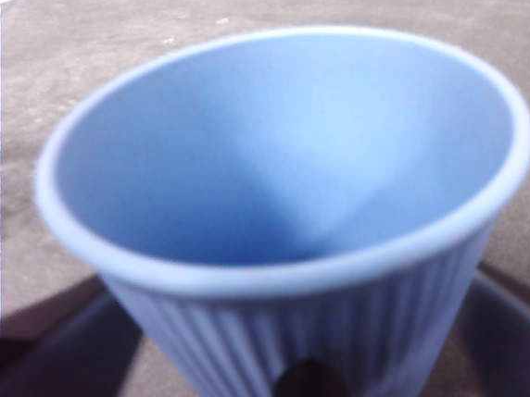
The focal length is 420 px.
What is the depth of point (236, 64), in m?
0.108
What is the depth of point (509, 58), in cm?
32.6
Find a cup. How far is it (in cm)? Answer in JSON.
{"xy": [288, 221], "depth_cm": 13.0}
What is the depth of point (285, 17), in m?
0.460
